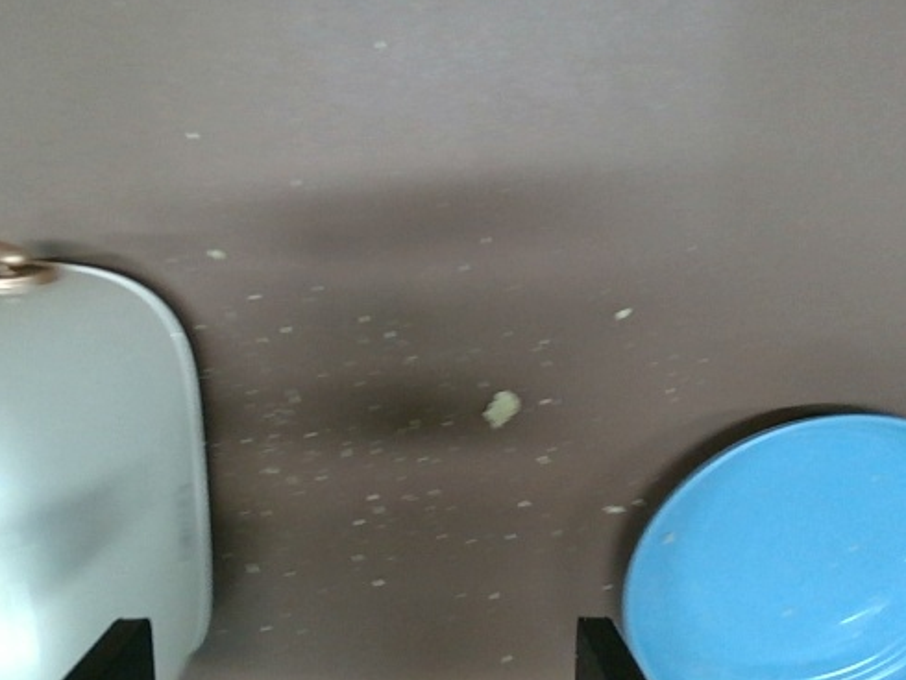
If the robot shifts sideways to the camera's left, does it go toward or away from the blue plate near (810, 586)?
Away from
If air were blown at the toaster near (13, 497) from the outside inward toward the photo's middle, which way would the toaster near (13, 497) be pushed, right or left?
Right
